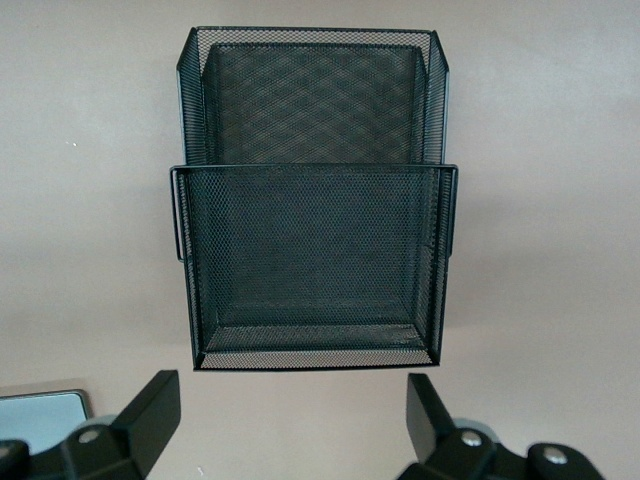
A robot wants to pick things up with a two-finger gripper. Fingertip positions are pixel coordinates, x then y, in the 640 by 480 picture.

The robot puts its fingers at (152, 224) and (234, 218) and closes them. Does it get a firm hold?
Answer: No

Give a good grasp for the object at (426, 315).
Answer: [[353, 198], [375, 150]]

